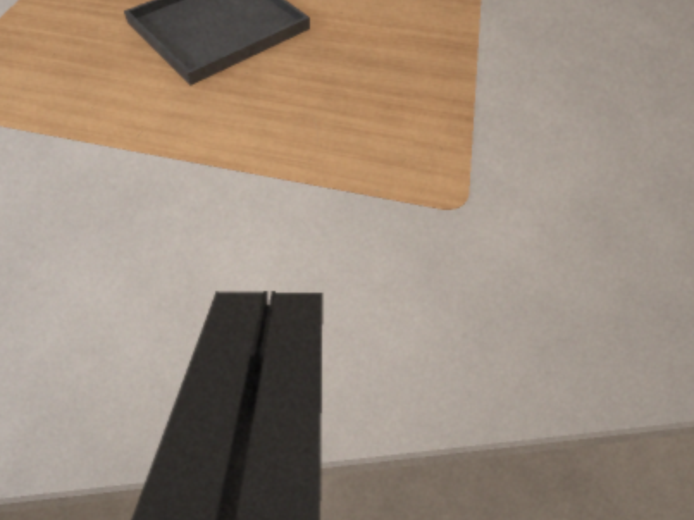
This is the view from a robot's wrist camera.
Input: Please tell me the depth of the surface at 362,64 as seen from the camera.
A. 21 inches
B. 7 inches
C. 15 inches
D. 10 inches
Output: C
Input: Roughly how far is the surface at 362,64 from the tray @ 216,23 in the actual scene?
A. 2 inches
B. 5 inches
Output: B
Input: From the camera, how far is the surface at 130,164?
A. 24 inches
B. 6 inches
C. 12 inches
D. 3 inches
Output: C
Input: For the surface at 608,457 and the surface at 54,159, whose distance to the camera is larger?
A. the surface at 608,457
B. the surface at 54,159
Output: A
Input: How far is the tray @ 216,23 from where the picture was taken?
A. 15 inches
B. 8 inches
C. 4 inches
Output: A
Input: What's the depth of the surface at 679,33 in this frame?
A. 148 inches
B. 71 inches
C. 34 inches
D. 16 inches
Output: D
